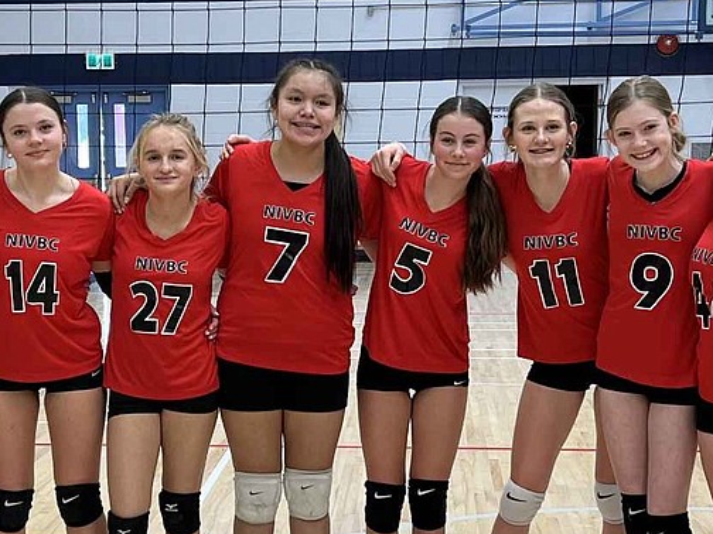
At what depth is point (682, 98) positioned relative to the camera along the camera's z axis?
1436 centimetres

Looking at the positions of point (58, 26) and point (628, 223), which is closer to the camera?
point (628, 223)

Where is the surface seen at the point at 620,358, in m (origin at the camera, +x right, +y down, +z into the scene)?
(0.63, 0.22, 3.24)

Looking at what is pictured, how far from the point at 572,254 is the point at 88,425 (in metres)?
1.29

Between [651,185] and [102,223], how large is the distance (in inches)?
53.4

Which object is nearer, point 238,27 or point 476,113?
point 476,113

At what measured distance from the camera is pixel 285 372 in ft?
10.7

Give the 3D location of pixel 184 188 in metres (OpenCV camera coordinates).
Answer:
(-0.43, -0.20, 3.20)

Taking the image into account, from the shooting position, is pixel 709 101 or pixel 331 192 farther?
pixel 709 101

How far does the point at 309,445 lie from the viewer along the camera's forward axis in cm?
331

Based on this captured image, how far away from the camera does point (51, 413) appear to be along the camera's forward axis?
3193 mm

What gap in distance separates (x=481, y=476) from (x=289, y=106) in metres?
2.99

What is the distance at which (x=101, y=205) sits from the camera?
3254mm

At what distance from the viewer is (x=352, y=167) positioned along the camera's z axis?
11.1 ft

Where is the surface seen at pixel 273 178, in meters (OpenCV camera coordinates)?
(-0.21, -0.22, 3.29)

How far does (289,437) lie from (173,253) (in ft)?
1.88

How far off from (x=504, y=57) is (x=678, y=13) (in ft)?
6.41

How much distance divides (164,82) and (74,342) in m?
10.9

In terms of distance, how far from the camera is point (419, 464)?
3.42m

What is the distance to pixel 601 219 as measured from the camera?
3.38m

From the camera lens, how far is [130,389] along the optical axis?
3.20 metres
